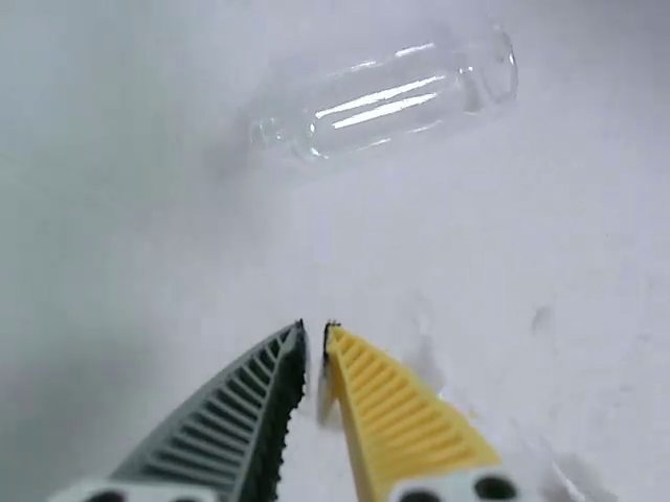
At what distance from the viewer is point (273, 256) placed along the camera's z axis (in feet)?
0.665

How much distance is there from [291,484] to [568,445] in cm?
12.1

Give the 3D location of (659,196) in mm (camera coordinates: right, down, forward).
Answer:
(149, -22, 213)

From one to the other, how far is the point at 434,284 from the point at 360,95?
0.298ft

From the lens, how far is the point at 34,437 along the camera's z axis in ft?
0.642

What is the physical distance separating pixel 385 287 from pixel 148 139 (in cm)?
12.1

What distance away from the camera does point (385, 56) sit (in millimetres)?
215

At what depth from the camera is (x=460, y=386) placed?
206mm

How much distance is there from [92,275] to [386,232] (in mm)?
126

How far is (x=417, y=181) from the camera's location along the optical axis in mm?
212

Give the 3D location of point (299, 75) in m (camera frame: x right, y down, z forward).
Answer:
(-0.011, -0.076, 0.214)

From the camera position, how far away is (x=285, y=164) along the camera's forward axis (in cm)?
20.9

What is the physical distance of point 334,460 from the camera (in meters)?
0.198

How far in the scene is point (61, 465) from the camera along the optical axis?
19.6 centimetres

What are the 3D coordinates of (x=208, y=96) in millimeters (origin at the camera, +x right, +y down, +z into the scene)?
(-51, -65, 209)

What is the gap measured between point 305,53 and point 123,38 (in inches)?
3.13

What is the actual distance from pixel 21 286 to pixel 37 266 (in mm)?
10

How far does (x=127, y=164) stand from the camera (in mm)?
203
